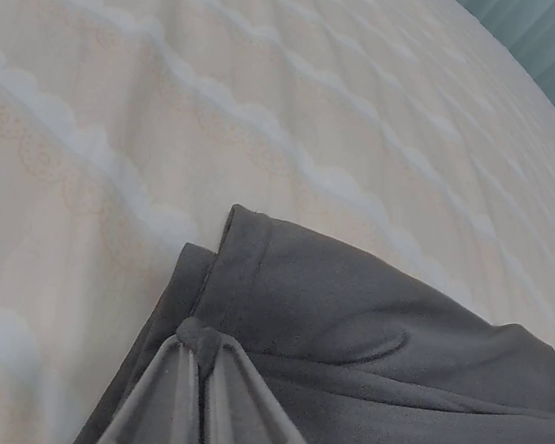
Relative to the camera, point (276, 224) is deeper than point (59, 285) by 3.8 cm.
In the real scene, point (448, 53) and point (308, 197) are separated by 40.7 cm, point to point.
In this image, point (448, 53) is behind point (29, 11) by roughly 27.6 cm.
